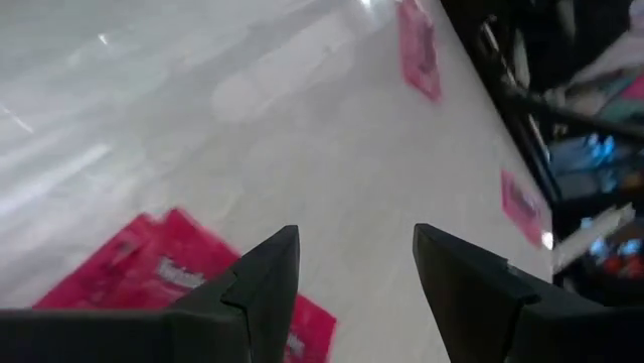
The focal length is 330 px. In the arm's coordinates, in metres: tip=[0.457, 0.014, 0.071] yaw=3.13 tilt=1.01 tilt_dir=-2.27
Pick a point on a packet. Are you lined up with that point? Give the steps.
Packet: pixel (151, 277)
Spot straight below the gripper: (247, 260)
Error right in the picture ≈ -0.042 m
Error up in the picture ≈ -0.011 m
Picture right, in the arm's axes = (cos(yaw), sin(yaw)) = (cos(3.13), sin(3.13)) = (-1.000, 0.012)
Picture up, in the arm's axes = (-sin(yaw), cos(yaw)) = (-0.012, -1.000)
Move = error right * picture right + error up * picture up = -0.042 * (-1.000, 0.012) + (-0.011) * (-0.012, -1.000) = (0.042, 0.010) m
New position = tip + move = (0.457, 0.014) + (0.042, 0.010) = (0.499, 0.024) m
Distance to move = sqrt(0.042^2 + 0.010^2) = 0.043 m
Lined up (within 0.02 m)? 0.043 >= 0.02, so no
